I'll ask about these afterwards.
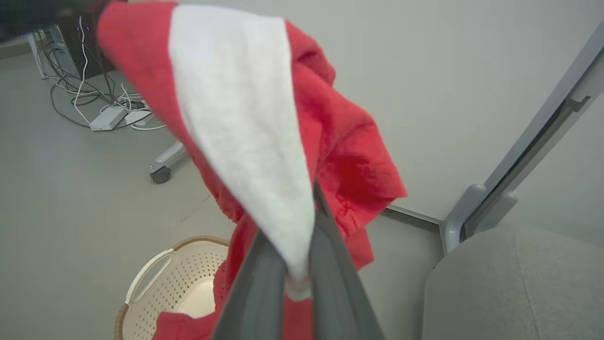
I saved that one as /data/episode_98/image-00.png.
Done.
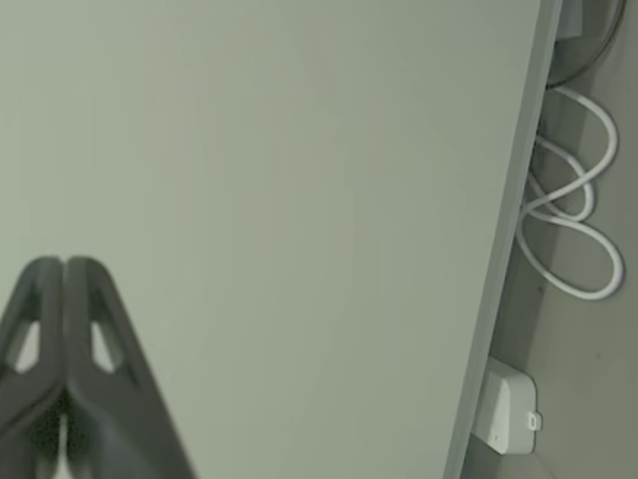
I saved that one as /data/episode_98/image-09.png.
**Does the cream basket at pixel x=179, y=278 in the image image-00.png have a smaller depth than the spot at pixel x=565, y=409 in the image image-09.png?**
yep

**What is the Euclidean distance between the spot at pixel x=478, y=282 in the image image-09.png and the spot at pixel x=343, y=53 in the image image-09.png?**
294 millimetres

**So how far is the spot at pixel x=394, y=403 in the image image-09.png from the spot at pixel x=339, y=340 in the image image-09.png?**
115 millimetres

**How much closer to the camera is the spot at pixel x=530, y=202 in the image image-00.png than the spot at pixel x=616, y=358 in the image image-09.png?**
235 millimetres

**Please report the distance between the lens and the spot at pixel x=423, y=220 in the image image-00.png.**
783 millimetres

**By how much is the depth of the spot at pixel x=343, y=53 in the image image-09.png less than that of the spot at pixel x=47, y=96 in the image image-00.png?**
532 millimetres

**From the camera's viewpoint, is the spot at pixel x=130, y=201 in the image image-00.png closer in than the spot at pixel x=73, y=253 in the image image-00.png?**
nope

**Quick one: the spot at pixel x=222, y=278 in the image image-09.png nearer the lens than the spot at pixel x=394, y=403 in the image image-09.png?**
yep

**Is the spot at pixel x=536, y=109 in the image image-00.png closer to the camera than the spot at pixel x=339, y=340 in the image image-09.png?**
yep

